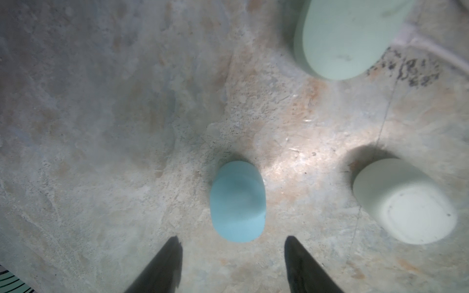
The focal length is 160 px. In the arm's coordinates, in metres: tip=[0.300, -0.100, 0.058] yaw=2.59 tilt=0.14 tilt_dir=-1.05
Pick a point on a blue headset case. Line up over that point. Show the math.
Blue headset case: pixel (237, 202)
Where the gripper would land: (235, 210)
Gap right in the picture ≈ 0.001 m
Gap up in the picture ≈ 0.006 m
Picture right, in the arm's axes = (cos(yaw), sin(yaw)) = (cos(2.59), sin(2.59)) = (-0.852, 0.524)
Picture up, in the arm's axes = (-sin(yaw), cos(yaw)) = (-0.524, -0.852)
Move = gap right × picture right + gap up × picture up = 0.001 × (-0.852, 0.524) + 0.006 × (-0.524, -0.852) = (-0.004, -0.005) m
Goal = tip + move = (0.300, -0.100) + (-0.004, -0.005) = (0.296, -0.105) m
Distance to move = √((-0.004)² + (-0.005)²) = 0.006 m
Lined up before the move (within 0.02 m)? 0.006 < 0.02, so yes
